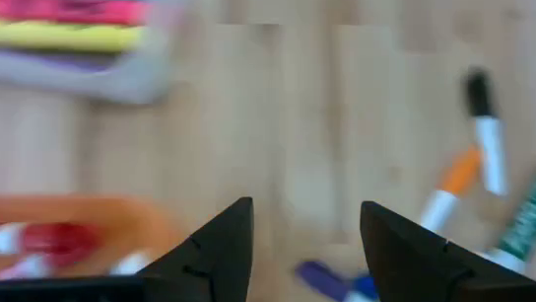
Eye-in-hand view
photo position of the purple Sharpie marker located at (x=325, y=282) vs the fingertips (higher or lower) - Lower
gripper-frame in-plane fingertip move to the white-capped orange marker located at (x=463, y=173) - Right by 109 mm and down by 25 mm
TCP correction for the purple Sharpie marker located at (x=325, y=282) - Right by 16 mm and down by 82 mm
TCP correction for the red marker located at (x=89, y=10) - Left by 138 mm and up by 76 mm
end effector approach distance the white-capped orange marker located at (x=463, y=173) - 96 mm
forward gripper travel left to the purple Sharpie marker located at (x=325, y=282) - 59 mm
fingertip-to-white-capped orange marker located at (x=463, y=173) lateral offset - Right by 109 mm
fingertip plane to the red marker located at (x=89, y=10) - 133 mm
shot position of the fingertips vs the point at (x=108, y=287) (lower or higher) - Higher
